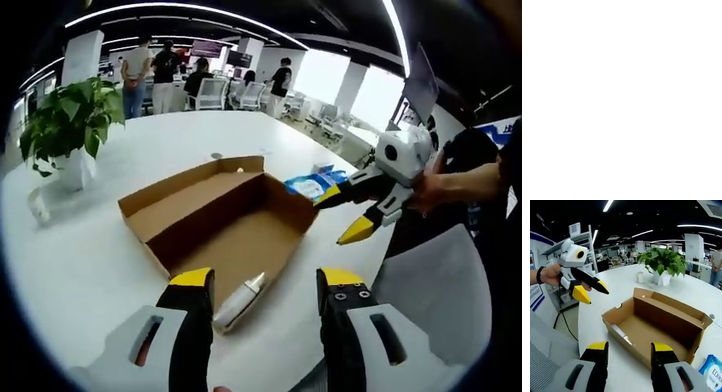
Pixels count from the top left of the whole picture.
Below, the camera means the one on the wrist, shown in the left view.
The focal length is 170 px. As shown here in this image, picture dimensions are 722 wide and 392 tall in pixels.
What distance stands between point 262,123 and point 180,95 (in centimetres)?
229.5

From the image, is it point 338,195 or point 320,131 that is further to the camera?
point 320,131

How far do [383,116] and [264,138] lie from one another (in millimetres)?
4670

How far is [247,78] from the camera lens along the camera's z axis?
268.3cm

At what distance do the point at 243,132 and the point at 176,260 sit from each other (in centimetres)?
68.1

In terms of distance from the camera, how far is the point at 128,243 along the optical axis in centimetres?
24.4

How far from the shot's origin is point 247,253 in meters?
0.32

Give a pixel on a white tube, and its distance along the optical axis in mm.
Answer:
(236,301), 216 mm

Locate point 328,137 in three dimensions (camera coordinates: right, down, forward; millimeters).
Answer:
(1448, -1375, 3760)

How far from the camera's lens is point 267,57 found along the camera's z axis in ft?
16.61

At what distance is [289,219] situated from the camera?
0.40m

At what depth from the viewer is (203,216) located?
27.7cm

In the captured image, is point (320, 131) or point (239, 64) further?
point (320, 131)

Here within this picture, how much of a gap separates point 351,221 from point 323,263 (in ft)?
0.68

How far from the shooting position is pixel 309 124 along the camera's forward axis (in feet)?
14.68

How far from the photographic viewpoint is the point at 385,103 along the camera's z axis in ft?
11.28

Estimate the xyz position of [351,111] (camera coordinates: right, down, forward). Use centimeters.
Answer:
(246.0, -241.8, 416.3)

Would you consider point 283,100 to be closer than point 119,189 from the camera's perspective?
No
